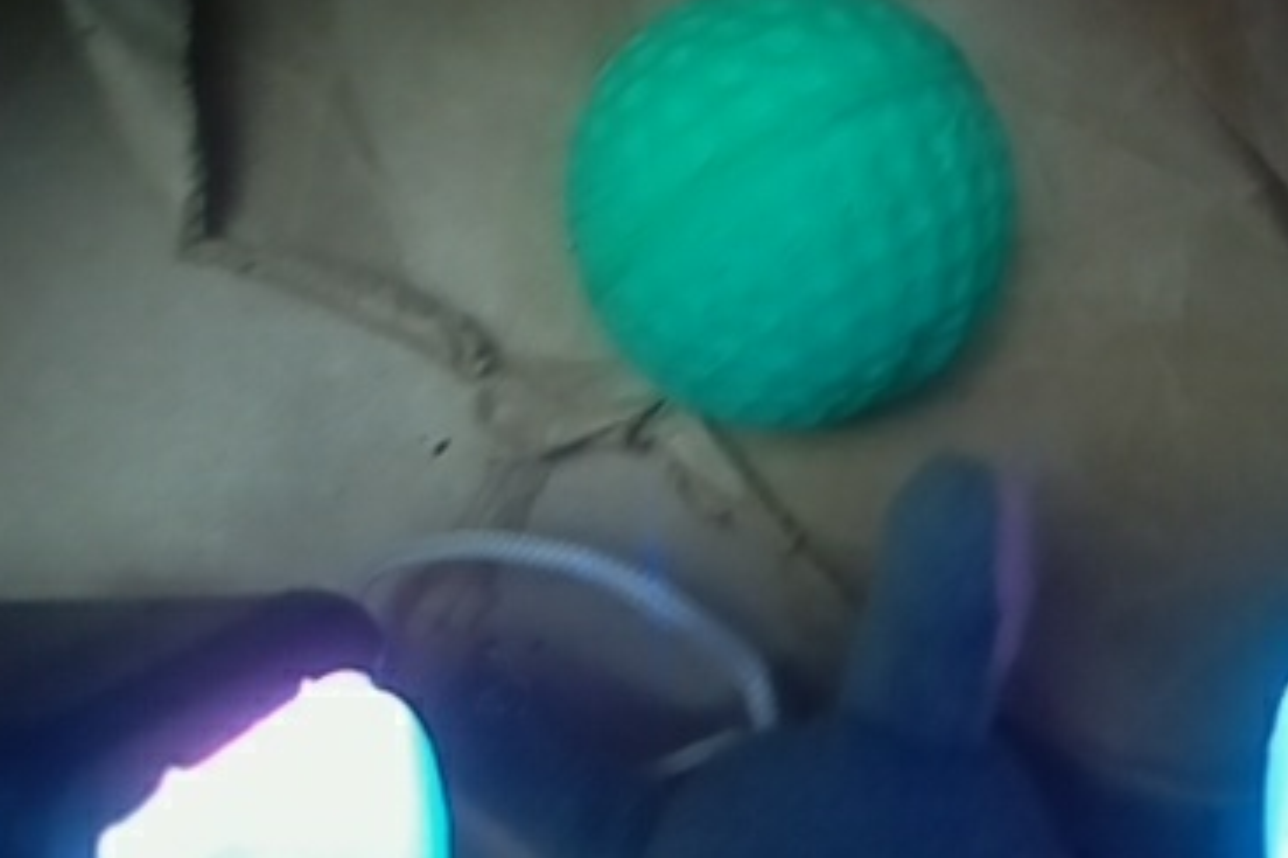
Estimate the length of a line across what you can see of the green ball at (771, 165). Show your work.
True size ~ 3.8 cm
Edges: (690, 2), (888, 400)
Size in pixels = sqrt((888 - 690)**2 + (400 - 2)**2) = 445 px
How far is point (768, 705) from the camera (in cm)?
11.0
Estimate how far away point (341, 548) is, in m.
0.117
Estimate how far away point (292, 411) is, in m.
0.119
